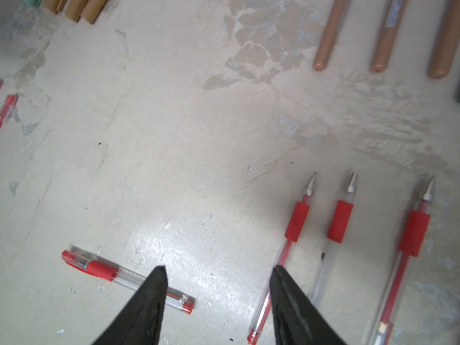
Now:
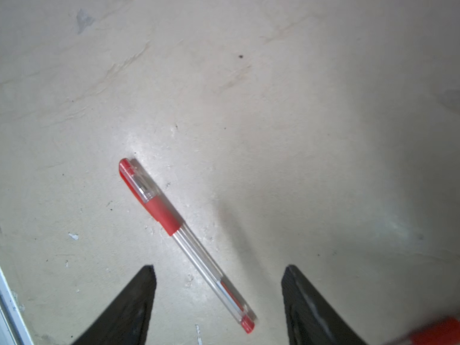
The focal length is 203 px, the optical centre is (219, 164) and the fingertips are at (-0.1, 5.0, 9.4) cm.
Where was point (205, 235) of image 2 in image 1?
[135, 264]
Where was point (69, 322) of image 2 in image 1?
out of view
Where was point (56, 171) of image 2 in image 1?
[32, 292]
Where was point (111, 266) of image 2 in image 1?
[92, 334]
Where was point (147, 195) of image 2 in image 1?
[86, 264]
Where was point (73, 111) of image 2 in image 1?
[28, 244]
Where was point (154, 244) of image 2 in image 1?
[109, 296]
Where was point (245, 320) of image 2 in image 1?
[185, 306]
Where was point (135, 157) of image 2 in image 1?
[73, 245]
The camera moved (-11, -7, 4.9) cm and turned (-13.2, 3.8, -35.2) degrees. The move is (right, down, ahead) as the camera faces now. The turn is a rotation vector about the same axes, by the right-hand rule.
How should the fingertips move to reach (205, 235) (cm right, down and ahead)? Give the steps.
Same point in image 1: (135, 264)
Lens distortion: small
Corrected for the turn = (135, 264) rotated by (13.2, -3.8, 35.2) degrees = (96, 149)
Shift in x = 96 − 205 = -109 px
Pixels from centre = 96 − 219 = -123 px
Depth = (focal length × move right − pixels from centre × move ahead) / shift = (203 × (-11) − (-123) × 4.9) / (-109) = (-2233 − (-602.7)) / (-109) = -1630.3 / (-109) = 15.0 cm
Right of the camera ≈ -1.0 cm
Down from the camera ≈ 4.9 cm
From the fingertips = (right, down, depth) − fingertips = (-1.0, 4.9, 15.0) − (-0.1, 5.0, 9.4) = (-0.9, -0.1, 5.6) cm
Between the fingers? no
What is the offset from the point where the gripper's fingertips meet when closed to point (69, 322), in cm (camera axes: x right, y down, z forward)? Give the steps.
Same point in image 1: out of view, so can't triangulate
Depth ≈ 17.3 cm
Right of the camera ≈ -12.8 cm
Down from the camera ≈ 12.7 cm
From the fingertips = (right, down, depth) − fingertips = (-12.8, 12.7, 17.3) − (-0.1, 5.0, 9.4) = (-12.7, 7.7, 7.9) cm
Between the fingers? no
